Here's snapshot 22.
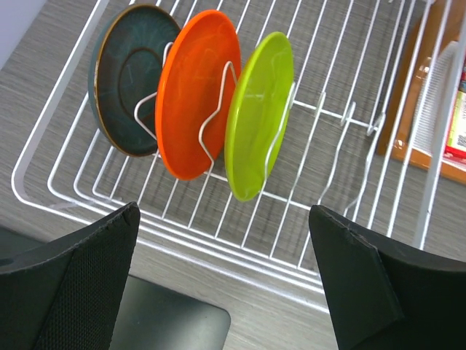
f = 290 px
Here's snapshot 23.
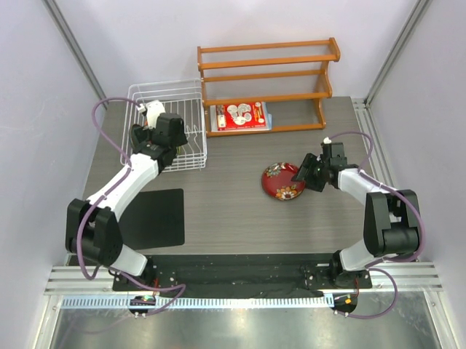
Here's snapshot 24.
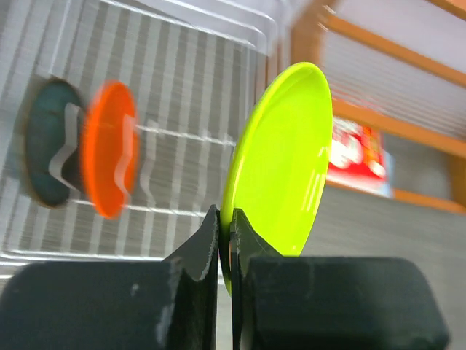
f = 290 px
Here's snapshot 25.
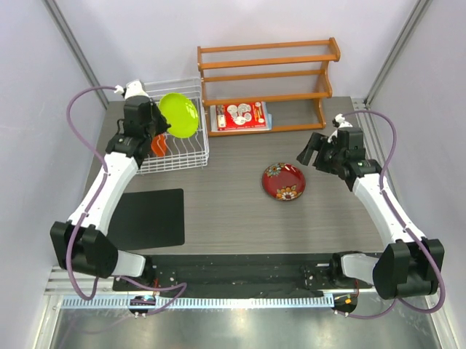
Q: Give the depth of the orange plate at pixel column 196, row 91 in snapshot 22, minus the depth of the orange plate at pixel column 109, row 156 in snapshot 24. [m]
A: -0.06 metres
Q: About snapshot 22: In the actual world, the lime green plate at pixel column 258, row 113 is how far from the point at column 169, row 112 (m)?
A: 0.07 metres
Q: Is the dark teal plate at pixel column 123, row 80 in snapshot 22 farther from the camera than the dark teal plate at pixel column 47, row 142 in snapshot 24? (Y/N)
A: N
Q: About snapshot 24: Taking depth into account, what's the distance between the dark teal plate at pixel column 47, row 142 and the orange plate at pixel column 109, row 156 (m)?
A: 0.06 metres
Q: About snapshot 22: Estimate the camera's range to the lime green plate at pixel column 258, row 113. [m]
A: 0.24 metres
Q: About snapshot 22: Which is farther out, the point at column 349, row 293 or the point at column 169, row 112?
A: the point at column 169, row 112
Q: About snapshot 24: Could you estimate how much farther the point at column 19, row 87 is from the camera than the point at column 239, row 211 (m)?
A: 0.23 metres
